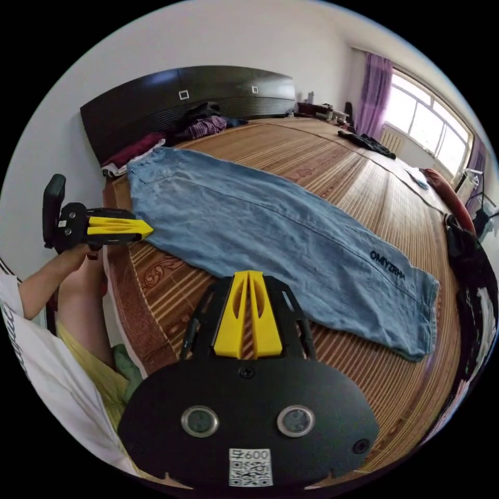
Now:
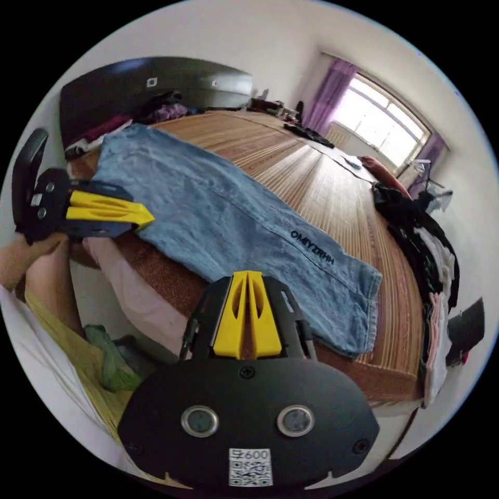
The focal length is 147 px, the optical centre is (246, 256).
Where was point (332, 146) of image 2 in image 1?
[393, 156]
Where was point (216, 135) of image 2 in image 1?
[261, 154]
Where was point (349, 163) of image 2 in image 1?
[415, 182]
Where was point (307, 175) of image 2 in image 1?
[377, 214]
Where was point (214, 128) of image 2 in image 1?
[260, 143]
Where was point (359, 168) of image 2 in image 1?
[426, 187]
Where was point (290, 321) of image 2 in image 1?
on the gripper
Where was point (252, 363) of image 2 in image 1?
on the gripper
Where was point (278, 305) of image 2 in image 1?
on the gripper
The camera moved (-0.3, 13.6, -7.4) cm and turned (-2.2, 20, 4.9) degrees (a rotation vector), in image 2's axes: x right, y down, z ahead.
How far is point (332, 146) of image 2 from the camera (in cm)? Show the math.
Same point in image 1: (393, 156)
Lens distortion: too large to triangulate
Estimated depth ~ 102.7 cm
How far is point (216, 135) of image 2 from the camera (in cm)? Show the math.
Same point in image 1: (261, 154)
Lens distortion: too large to triangulate
Estimated depth ~ 48.3 cm
